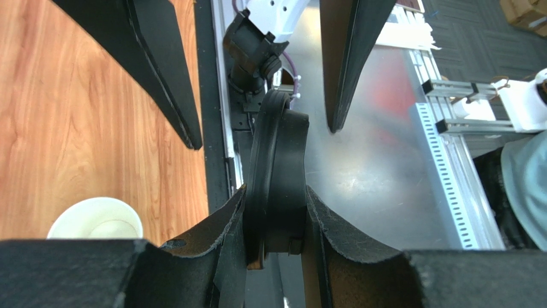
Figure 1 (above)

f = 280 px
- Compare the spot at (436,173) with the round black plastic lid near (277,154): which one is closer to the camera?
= round black plastic lid near (277,154)
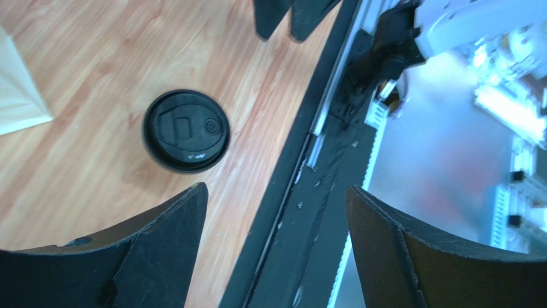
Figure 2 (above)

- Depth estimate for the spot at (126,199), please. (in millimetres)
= 338
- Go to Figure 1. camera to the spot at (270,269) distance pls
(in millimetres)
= 426
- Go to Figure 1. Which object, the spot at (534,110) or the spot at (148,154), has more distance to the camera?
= spot at (534,110)
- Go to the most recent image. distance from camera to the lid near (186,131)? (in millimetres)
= 279
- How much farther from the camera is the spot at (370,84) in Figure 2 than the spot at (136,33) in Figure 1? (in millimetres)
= 391
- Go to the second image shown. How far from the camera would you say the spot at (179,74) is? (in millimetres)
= 391
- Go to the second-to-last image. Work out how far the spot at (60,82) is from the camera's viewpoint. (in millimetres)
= 416
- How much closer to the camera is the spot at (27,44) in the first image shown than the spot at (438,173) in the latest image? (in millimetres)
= 137
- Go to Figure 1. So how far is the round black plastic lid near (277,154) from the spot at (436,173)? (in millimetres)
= 619
